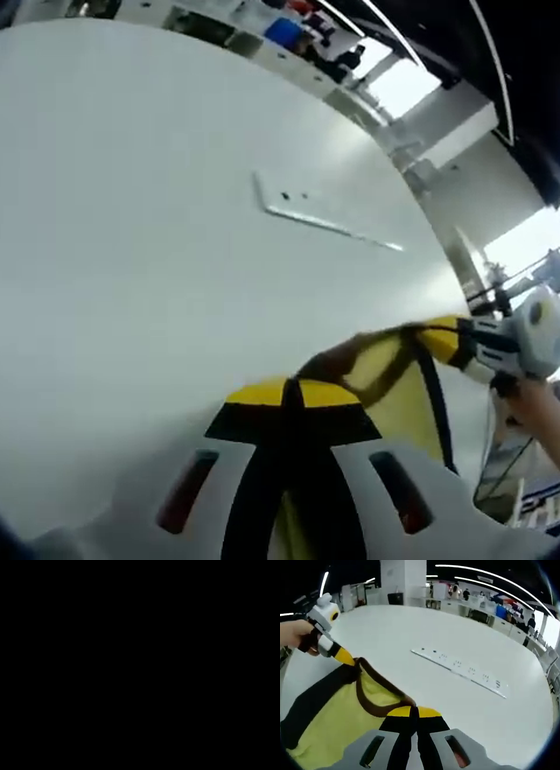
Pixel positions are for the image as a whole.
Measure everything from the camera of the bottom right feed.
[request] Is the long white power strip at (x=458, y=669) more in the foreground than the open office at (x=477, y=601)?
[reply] yes
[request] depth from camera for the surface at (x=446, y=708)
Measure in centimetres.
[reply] The surface at (x=446, y=708) sits about 15.7 centimetres away.
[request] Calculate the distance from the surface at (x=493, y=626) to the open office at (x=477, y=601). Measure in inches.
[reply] 22.3 inches or so.
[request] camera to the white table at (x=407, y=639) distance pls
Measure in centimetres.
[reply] 33.3 centimetres.
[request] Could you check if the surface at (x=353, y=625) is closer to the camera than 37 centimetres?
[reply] no
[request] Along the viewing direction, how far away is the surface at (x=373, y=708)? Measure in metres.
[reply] Its depth is about 0.139 metres.
